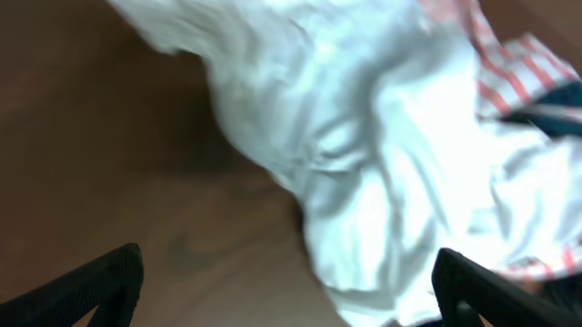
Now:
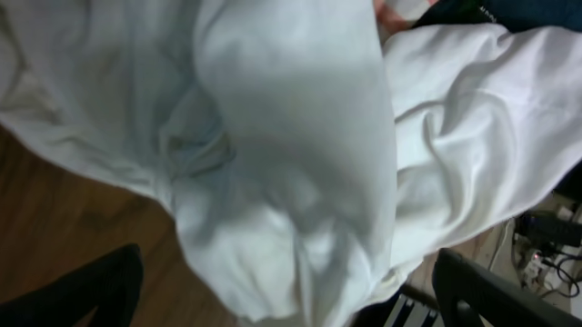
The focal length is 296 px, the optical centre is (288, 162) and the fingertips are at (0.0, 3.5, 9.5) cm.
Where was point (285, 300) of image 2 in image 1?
[372, 275]
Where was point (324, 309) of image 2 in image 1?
[406, 281]
